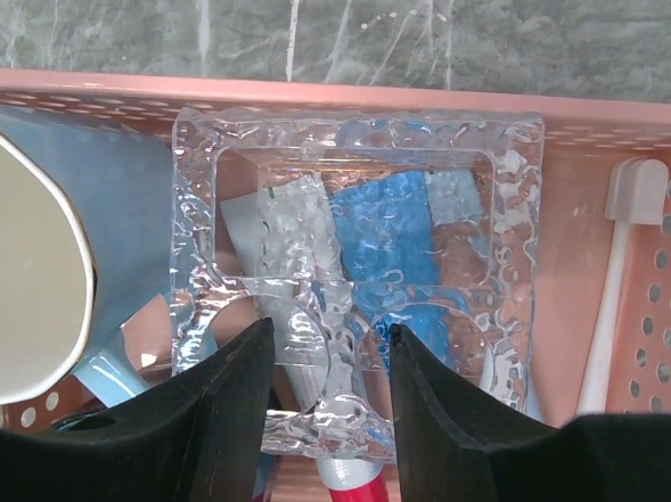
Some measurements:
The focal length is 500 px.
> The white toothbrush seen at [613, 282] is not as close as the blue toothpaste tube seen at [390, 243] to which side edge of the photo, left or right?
left
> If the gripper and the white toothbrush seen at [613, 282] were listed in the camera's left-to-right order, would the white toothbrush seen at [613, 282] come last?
yes
